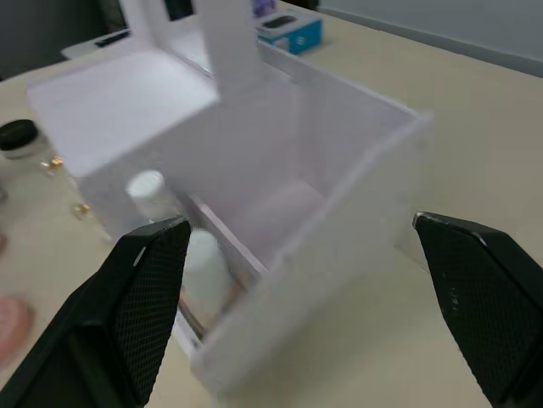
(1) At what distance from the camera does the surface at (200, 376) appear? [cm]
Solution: 18.6
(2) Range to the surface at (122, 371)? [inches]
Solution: 2.4
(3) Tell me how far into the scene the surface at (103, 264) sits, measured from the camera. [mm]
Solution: 67
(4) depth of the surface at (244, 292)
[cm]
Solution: 17.6
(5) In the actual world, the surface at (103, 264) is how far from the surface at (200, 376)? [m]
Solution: 0.147
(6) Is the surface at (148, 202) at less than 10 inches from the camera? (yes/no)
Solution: yes
